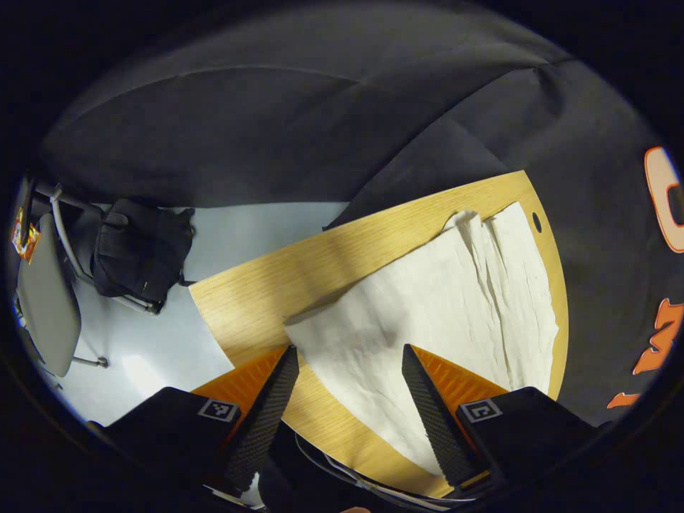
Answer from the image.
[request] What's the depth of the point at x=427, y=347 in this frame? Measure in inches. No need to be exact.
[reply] 7in
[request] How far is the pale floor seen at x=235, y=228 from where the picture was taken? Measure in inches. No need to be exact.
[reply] 31in
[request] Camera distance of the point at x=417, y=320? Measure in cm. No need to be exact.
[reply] 18cm
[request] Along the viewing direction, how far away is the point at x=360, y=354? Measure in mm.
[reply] 150mm
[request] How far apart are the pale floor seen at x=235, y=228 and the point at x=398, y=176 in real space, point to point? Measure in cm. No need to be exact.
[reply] 61cm
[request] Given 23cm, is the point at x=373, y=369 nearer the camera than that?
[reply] yep
